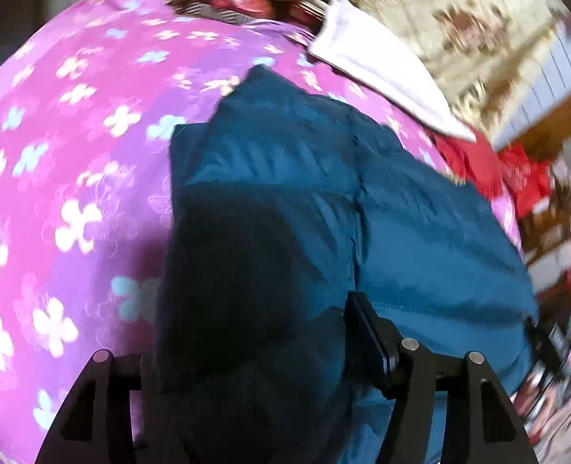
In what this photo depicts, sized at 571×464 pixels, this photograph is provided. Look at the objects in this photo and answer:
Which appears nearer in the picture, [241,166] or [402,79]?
[241,166]

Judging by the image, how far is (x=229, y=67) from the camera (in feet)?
0.816

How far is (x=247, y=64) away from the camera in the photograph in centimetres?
26.7

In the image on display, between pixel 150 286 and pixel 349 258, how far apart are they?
0.369 feet

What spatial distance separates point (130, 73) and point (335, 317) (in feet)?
0.987

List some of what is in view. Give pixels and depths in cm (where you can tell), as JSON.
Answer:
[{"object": "white pillow", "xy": [385, 73], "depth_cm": 36.7}, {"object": "teal quilted jacket", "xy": [299, 187]}, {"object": "pink flowered bedspread", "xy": [75, 139]}]

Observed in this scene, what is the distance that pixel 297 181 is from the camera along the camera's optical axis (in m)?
0.114

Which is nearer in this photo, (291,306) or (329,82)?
(291,306)

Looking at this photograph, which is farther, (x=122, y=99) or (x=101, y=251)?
(x=122, y=99)

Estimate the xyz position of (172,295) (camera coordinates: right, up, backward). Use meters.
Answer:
(-0.038, -0.021, -0.073)

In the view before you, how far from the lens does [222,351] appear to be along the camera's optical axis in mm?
65

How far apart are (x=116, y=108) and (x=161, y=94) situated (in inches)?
1.93

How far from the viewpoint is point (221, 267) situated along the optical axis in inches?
3.08

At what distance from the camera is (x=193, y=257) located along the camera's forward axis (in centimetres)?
7.8

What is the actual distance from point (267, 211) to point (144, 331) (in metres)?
0.099

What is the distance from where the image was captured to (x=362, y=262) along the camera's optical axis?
116 mm

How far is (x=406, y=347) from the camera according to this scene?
6.6 cm

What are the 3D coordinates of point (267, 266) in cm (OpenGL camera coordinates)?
(-0.6, -1.2, -8.4)
